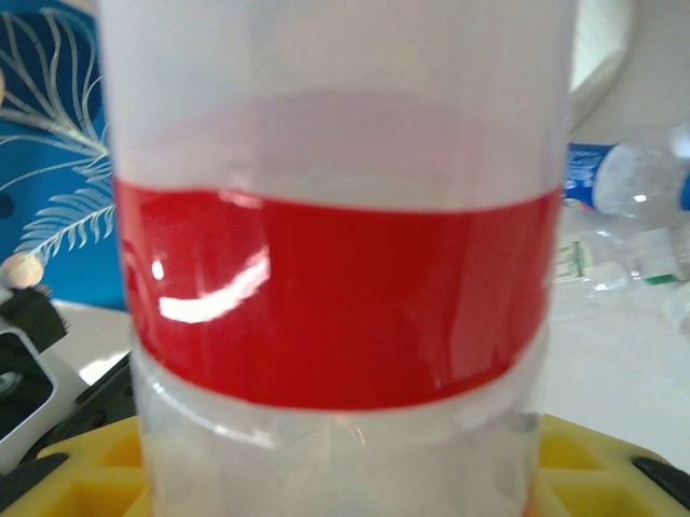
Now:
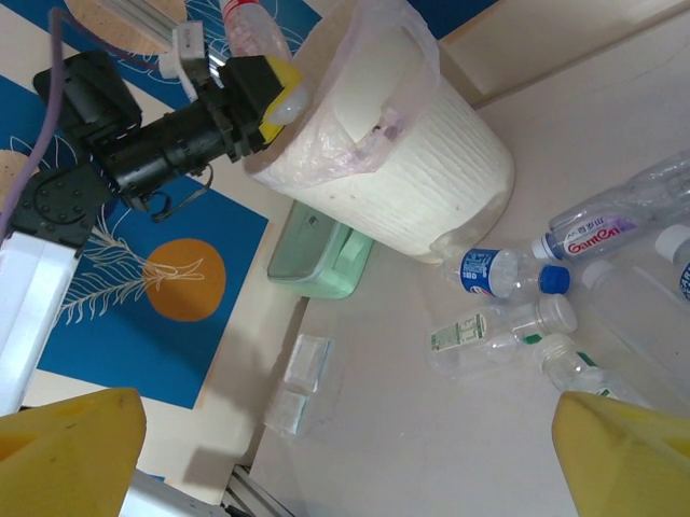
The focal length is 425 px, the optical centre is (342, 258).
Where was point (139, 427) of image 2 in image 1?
on the gripper
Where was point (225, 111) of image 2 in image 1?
out of view
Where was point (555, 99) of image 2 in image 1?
out of view
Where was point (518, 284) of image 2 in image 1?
[640, 197]
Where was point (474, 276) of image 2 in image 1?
[572, 184]
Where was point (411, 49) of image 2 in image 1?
out of view
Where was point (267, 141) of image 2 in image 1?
out of view
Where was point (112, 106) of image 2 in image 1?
moved
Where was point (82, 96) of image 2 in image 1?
moved
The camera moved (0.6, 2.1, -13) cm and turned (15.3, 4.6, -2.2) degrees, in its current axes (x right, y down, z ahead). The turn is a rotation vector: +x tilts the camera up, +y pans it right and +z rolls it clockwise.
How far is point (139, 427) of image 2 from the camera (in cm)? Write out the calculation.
Match in image 1: it moves with the camera, so can't triangulate
Depth by eye ≈ 9.4 cm
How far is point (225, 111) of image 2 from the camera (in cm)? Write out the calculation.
Match in image 1: out of view, so can't triangulate
Depth by eye ≈ 38.6 cm
